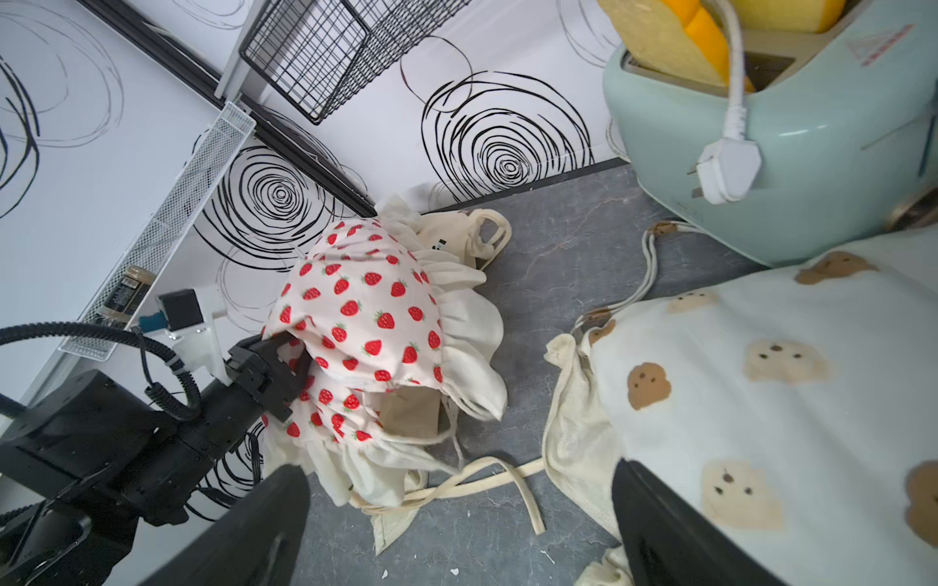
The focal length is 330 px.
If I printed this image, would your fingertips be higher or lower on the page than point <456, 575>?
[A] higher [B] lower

A

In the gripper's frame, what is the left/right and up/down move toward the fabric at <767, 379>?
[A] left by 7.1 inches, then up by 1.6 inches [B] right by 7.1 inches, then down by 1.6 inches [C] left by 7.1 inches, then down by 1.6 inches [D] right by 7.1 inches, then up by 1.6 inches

B

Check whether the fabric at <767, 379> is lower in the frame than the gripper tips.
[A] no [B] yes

A

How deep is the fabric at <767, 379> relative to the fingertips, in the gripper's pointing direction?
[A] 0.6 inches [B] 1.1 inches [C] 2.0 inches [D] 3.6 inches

D

